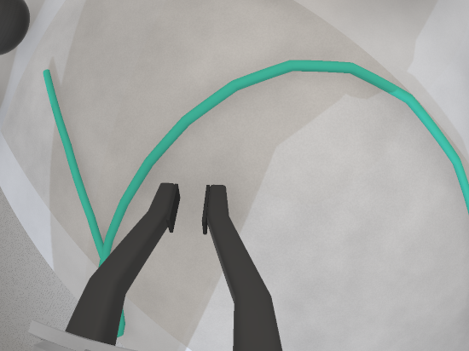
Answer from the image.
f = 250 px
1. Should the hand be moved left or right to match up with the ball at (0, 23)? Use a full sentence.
To line up with the ball at (0, 23), the gripper must shift left.
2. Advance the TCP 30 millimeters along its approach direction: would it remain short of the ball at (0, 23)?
Yes.
